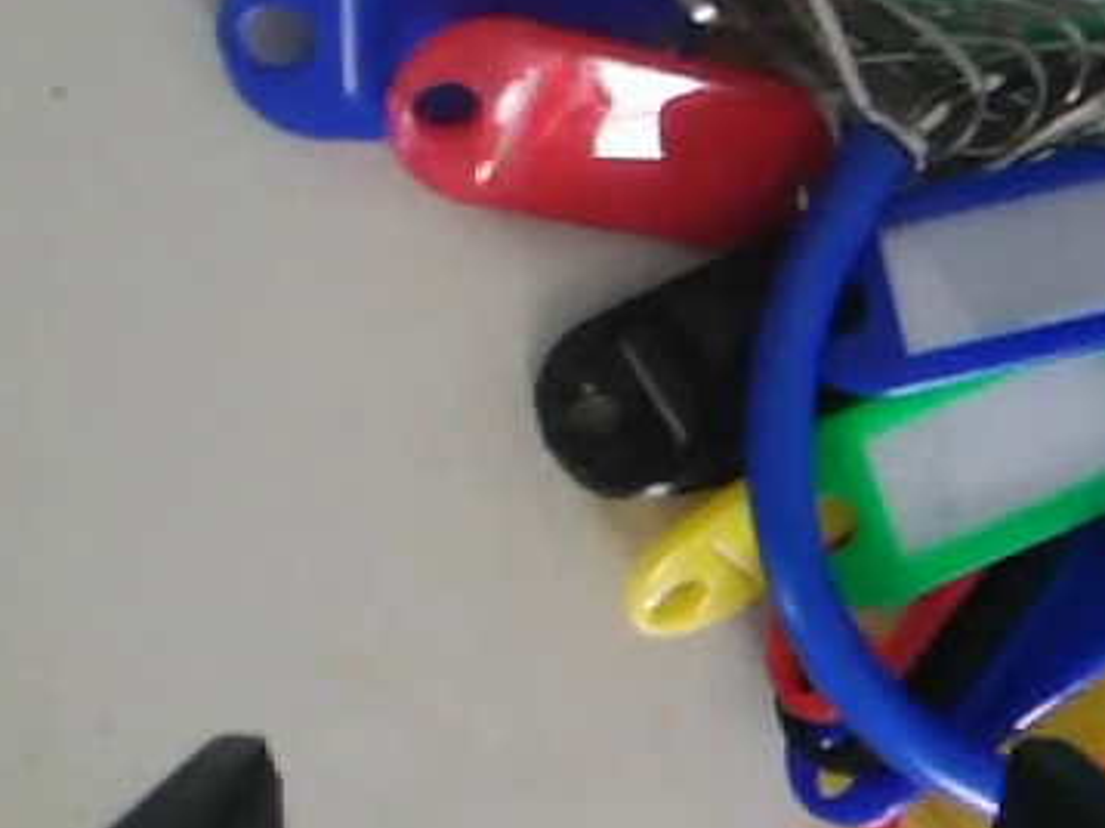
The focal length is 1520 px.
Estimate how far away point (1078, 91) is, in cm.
16.5
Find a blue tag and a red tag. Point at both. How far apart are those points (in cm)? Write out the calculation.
Blue tag: at (1097, 245), depth ~ 15.9 cm
Red tag: at (526, 118), depth ~ 15.3 cm
Difference in the image plane ~ 6.0 cm
Depth difference = 15.9 - 15.3 = 0.6 cm
Distance = sqrt(difference in the image plane**2 + depth difference**2) = sqrt(6.0**2 + 0.6**2) = 6.0 cm
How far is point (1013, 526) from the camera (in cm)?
16.3
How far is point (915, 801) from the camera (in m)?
0.169
